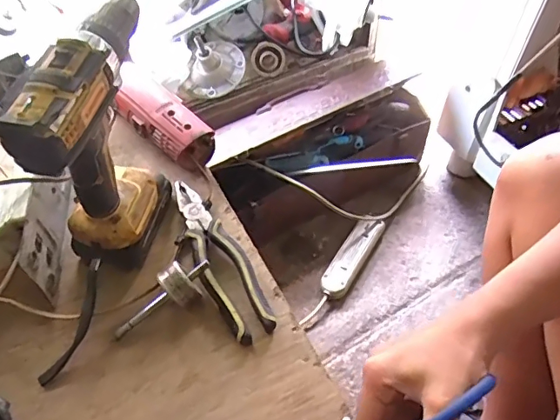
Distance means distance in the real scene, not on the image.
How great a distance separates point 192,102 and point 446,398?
68.0 centimetres

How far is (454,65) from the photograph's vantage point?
846mm

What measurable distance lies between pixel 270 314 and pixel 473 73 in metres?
0.59

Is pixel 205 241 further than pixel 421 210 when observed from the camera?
No

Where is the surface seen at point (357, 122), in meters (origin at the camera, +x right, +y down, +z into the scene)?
(0.144, -0.163, 0.913)

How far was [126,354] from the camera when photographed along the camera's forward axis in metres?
0.44

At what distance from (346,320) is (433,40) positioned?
1.607 feet

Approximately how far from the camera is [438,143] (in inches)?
38.73

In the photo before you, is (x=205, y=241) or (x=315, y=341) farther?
(x=315, y=341)

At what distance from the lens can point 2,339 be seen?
457 mm

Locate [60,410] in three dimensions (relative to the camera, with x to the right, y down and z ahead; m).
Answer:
(-0.189, 0.173, 0.419)

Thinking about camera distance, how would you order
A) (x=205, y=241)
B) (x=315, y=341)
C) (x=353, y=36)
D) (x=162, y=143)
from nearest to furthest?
(x=205, y=241) < (x=162, y=143) < (x=315, y=341) < (x=353, y=36)

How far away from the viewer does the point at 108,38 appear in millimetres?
396

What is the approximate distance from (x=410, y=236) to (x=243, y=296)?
51.3 centimetres

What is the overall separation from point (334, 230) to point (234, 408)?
54.1cm

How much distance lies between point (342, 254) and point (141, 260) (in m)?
0.42

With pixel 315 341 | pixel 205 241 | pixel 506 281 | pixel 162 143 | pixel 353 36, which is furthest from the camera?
pixel 353 36

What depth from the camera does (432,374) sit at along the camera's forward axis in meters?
0.34

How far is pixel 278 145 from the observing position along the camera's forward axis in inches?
34.38

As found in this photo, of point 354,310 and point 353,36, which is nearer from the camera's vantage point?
point 354,310

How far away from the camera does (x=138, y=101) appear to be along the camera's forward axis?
0.57m

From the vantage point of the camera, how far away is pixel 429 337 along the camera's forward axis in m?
0.36

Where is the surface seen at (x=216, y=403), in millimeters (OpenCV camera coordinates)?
(-55, 166, 423)
